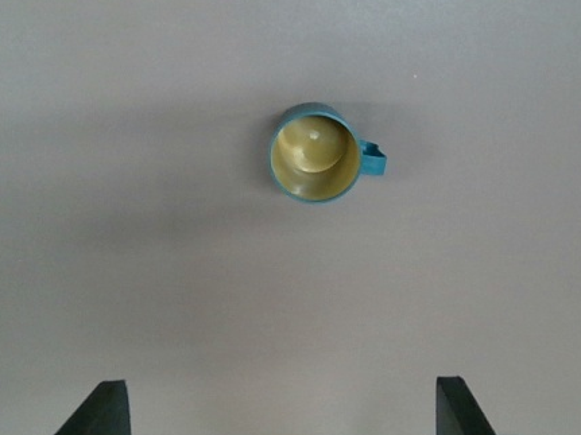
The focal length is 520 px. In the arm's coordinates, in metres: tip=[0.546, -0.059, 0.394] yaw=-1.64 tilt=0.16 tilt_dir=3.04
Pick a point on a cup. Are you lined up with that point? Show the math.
Cup: pixel (318, 156)
Where the gripper would land: (304, 152)
Error right in the picture ≈ 0.014 m
Error up in the picture ≈ -0.005 m
Picture right, in the arm's axes = (cos(yaw), sin(yaw)) = (cos(-1.64), sin(-1.64)) = (-0.069, -0.998)
Picture up, in the arm's axes = (-sin(yaw), cos(yaw)) = (0.998, -0.069)
Move = error right * picture right + error up * picture up = 0.014 * (-0.069, -0.998) + (-0.005) * (0.998, -0.069) = (-0.006, -0.014) m
Goal = tip + move = (0.546, -0.059) + (-0.006, -0.014) = (0.540, -0.073) m
Length of the move = sqrt((-0.006)^2 + (-0.014)^2) = 0.015 m
Lined up (within 0.02 m)? 0.015 < 0.02, so yes
